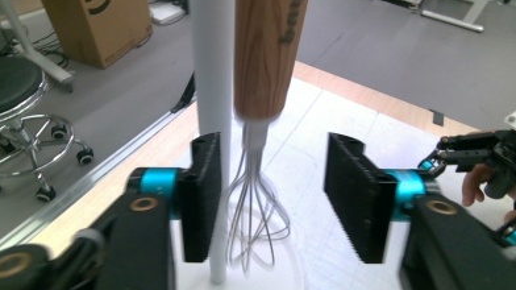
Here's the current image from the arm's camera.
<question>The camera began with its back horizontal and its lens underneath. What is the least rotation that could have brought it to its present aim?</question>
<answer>43 deg</answer>
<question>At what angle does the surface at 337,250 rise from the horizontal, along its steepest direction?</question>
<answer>0 deg</answer>
